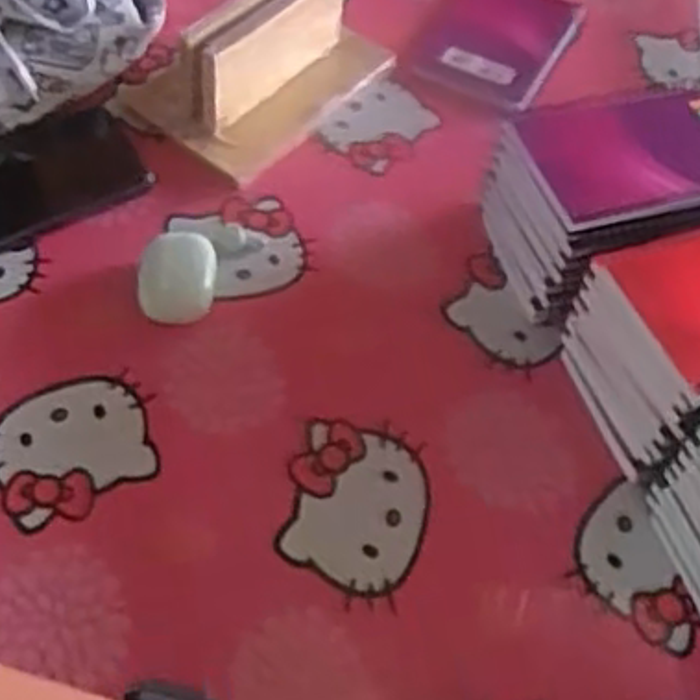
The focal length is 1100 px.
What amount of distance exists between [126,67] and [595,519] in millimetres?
400

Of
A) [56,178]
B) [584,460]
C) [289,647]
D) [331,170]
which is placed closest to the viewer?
[289,647]

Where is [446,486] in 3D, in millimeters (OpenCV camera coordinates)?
(48, 66, 577)

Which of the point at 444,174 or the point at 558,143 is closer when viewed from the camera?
the point at 558,143

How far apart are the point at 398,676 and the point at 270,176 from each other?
11.96 inches

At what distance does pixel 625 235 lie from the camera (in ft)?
1.912

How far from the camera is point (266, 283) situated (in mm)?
636

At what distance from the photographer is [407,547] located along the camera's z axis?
55.5cm

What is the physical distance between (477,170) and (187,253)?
0.644 ft

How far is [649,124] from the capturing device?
0.608m

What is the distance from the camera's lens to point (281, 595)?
538 millimetres

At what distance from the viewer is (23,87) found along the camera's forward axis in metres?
0.662

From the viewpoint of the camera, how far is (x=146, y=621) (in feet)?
1.727

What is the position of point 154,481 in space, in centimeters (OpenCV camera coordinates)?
(-9.7, 6.2, 56.1)

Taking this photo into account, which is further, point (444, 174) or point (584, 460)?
point (444, 174)

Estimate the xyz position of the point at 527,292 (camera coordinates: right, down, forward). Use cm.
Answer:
(10.1, -3.4, 63.3)

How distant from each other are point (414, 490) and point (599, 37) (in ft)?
1.279

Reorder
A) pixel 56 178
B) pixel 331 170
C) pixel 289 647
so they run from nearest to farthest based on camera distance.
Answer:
pixel 289 647
pixel 331 170
pixel 56 178

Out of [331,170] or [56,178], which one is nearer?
[331,170]

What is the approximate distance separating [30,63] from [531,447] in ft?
1.232

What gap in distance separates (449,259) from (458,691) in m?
0.241

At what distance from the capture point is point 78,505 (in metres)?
0.551

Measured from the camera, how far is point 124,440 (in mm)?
573
